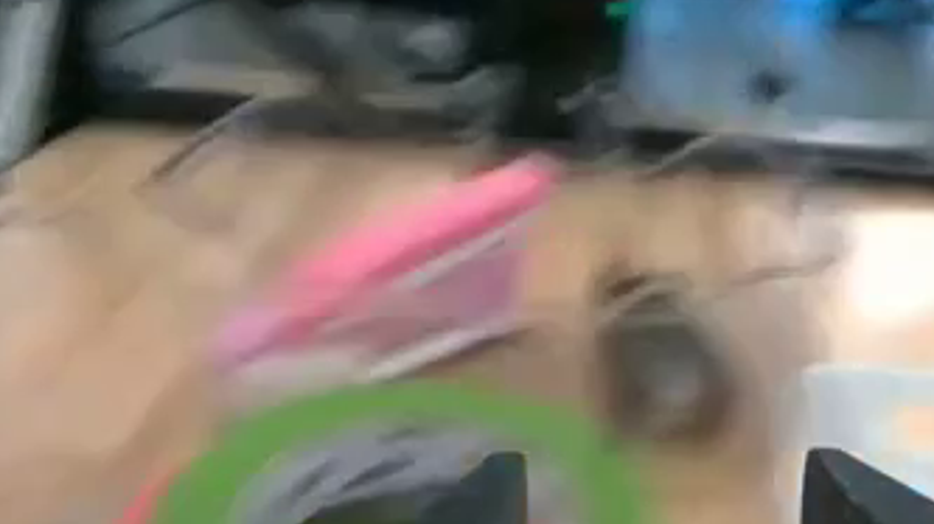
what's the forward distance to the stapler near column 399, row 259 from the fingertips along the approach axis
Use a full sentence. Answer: Ignoring sideways offset, the stapler near column 399, row 259 is ahead of the fingertips along the approach axis by 0.28 metres.
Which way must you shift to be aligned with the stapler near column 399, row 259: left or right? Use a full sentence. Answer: To bring the tool in line with the stapler near column 399, row 259, nudge it left.
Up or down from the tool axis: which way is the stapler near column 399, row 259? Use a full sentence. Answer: For pointing at the stapler near column 399, row 259, the required vertical shift in the gripper frame is down.
